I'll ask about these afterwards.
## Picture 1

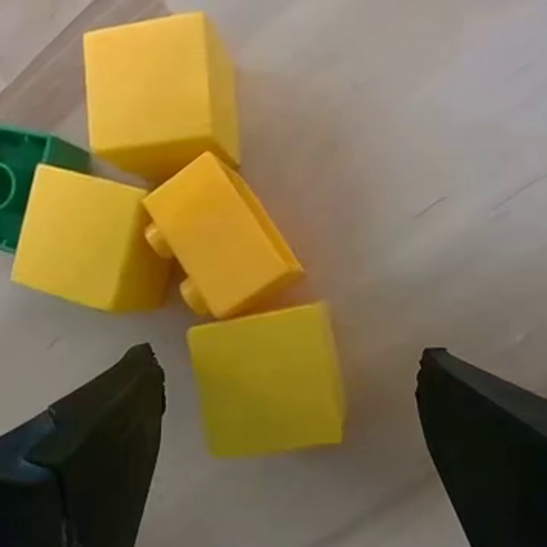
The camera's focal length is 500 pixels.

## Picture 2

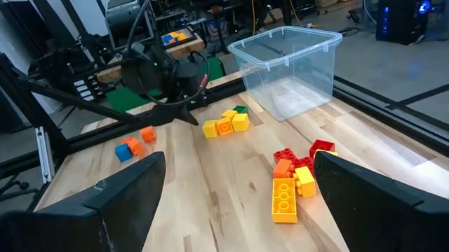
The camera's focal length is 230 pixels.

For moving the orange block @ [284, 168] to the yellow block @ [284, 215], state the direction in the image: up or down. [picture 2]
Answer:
Down
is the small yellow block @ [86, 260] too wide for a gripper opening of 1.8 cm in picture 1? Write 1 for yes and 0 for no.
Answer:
1
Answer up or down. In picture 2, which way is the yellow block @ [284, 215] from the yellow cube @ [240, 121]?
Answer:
Down
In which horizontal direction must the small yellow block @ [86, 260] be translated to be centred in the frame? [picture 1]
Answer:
Right
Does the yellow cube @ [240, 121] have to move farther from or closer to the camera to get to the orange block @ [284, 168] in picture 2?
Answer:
Closer
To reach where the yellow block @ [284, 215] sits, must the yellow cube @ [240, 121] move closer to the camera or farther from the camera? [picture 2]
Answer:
Closer
